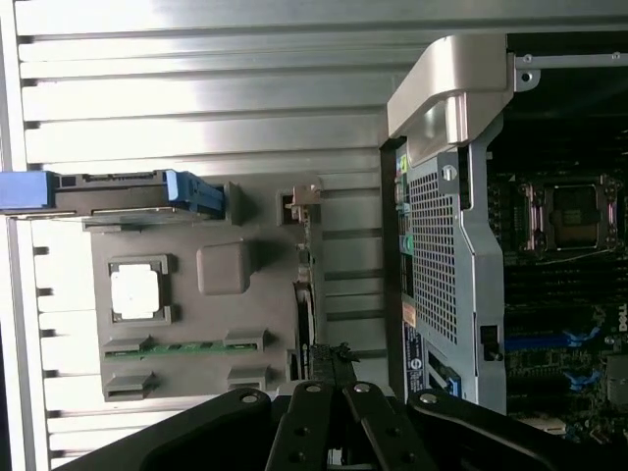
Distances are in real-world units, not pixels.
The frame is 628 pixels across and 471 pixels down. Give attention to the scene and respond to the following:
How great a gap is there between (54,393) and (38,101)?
283 millimetres

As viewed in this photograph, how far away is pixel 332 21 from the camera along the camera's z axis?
1.203 ft

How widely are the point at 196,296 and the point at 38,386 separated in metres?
0.18

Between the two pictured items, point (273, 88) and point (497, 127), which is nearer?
point (497, 127)

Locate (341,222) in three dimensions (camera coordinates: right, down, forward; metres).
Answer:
(0.028, -0.017, 0.373)

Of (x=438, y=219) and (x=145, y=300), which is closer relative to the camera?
(x=438, y=219)

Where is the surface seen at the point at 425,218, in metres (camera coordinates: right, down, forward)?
(0.083, -0.016, 0.285)

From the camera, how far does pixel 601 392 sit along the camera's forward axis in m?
0.37

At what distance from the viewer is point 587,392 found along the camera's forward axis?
14.45 inches

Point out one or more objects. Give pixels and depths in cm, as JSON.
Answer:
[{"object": "gpu", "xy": [305, 294], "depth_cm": 29.7}, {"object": "holder", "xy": [246, 336], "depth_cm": 35.4}]

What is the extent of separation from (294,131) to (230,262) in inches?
7.35

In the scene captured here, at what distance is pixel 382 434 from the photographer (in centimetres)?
8.2

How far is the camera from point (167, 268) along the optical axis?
13.91 inches

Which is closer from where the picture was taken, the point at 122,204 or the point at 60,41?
the point at 122,204

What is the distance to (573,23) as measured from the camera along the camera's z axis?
36.9 cm

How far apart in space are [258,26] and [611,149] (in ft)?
1.16

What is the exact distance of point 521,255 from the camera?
14.17 inches

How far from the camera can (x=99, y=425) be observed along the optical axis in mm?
374
